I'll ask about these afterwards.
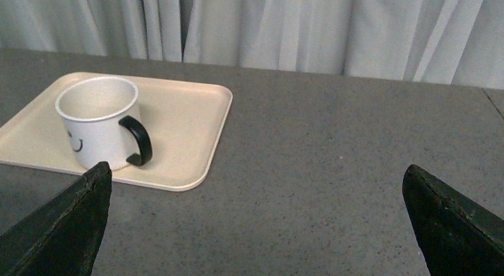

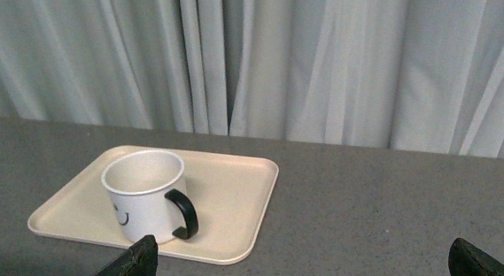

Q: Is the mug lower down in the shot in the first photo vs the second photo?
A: no
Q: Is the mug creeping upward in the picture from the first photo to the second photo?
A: no
